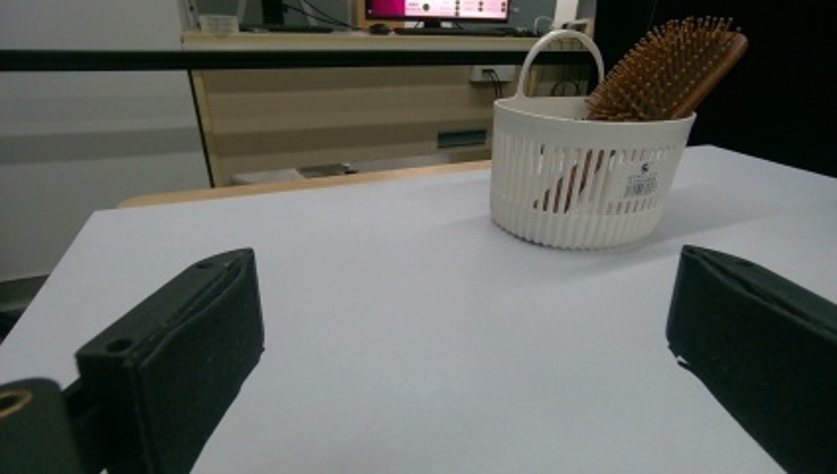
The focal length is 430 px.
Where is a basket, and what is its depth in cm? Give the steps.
Pixel: (583, 172)
Edge pixels: (494, 116), (672, 177)
Size in the image = √((672 - 494)² + (177 - 116)²) = 188 px
Physical size ≈ 14.2 cm
Depth = focal length · physical size / size in the image = 430 · 14.2 / 188 = 32.5 cm
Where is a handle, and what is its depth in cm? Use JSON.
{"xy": [559, 34], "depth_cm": 36.1}
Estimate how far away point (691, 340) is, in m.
0.087
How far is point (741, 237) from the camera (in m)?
0.366
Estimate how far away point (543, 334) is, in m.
0.245
